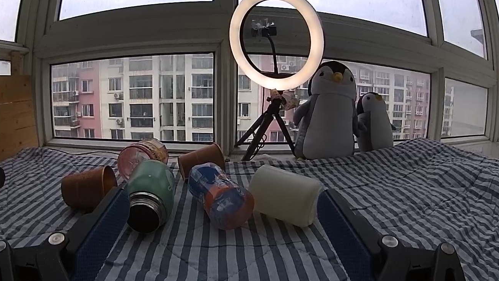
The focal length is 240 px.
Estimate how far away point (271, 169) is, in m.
0.341
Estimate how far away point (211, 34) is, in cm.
65.1
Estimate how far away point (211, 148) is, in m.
0.488
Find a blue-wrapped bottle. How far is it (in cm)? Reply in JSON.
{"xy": [228, 205], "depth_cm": 29.5}
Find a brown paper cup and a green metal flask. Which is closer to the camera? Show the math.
Brown paper cup: pixel (211, 153), depth ≈ 47.7 cm
Green metal flask: pixel (149, 187), depth ≈ 29.4 cm
Comparison: 29.4 < 47.7
Closer to the camera: green metal flask
